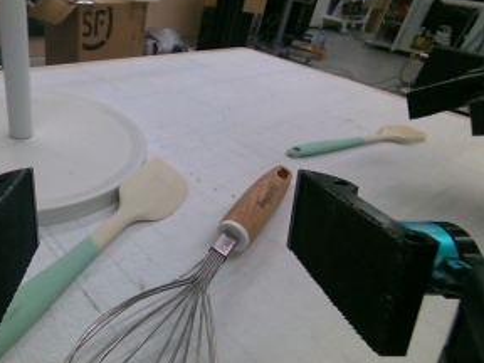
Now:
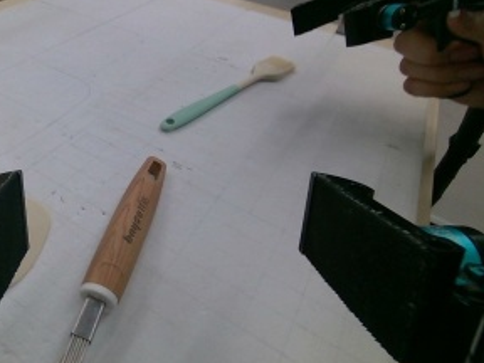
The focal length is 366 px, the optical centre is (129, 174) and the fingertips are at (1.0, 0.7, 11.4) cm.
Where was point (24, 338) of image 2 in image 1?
[162, 255]
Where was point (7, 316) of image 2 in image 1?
[150, 238]
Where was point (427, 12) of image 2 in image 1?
out of view
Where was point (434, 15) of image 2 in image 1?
out of view
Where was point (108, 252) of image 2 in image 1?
[245, 206]
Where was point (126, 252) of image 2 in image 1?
[259, 213]
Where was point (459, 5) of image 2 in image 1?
out of view
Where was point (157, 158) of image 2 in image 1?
[285, 167]
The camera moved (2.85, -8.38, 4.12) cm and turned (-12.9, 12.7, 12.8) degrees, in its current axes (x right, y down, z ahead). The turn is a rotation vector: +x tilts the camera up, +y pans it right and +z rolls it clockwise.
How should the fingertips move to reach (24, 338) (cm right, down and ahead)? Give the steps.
In image 1: (162, 255)
Lens distortion: small
With the camera's turn undone = (162, 255) rotated by (12.9, -12.7, -12.8) degrees = (89, 172)
Shift in y = 172 - 338 = -166 px
Pixels from centre = 172 - 174 = -2 px
Depth = (focal length * move down - pixels from centre * move ahead) / shift = (366 * (-8.38) - (-2) * 4.12) / (-166) = (-3067.08 - (-8.24)) / (-166) = -3058.84 / (-166) = 18.4 cm
Right of the camera = (x - centre x) * depth / focal length = (24 - 129) * 18.4 / 366 = -5.3 cm
Down from the camera = (y - centre y) * depth / focal length = (338 - 174) * 18.4 / 366 = 8.2 cm
From the fingertips = (right, down, depth) - fingertips = (-5.3, 8.2, 18.4) - (1.0, 0.7, 11.4) = (-6.3, 7.5, 7.0) cm
Would closing now pinch that exact spot? no
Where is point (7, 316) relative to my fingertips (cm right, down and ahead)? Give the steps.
In image 1: (150, 238)
Lens distortion: small
With the camera's turn undone = (150, 238) rotated by (12.9, -12.7, -12.8) degrees = (73, 158)
Shift in y = 158 - 316 = -158 px
Pixels from centre = 158 - 174 = -16 px
Depth = (focal length * move down - pixels from centre * move ahead) / shift = (366 * (-8.38) - (-16) * 4.12) / (-158) = (-3067.08 - (-65.92)) / (-158) = -3001.16 / (-158) = 19.0 cm
Right of the camera = (x - centre x) * depth / focal length = (7 - 129) * 19.0 / 366 = -6.3 cm
Down from the camera = (y - centre y) * depth / focal length = (316 - 174) * 19.0 / 366 = 7.4 cm
From the fingertips = (right, down, depth) - fingertips = (-6.3, 7.4, 19.0) - (1.0, 0.7, 11.4) = (-7.3, 6.7, 7.6) cm
Would closing now pinch that exact spot? no
